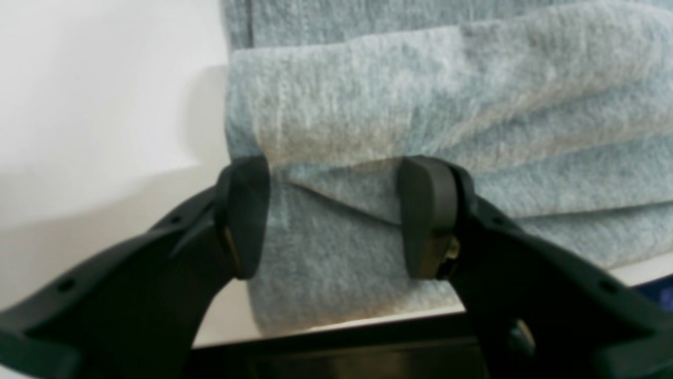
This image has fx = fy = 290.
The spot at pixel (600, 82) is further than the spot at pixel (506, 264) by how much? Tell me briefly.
0.038 m farther.
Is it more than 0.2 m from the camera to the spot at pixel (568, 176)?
No.
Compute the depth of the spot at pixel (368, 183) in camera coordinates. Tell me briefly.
Around 0.110 m.
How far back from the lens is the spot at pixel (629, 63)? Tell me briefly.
0.103 m.
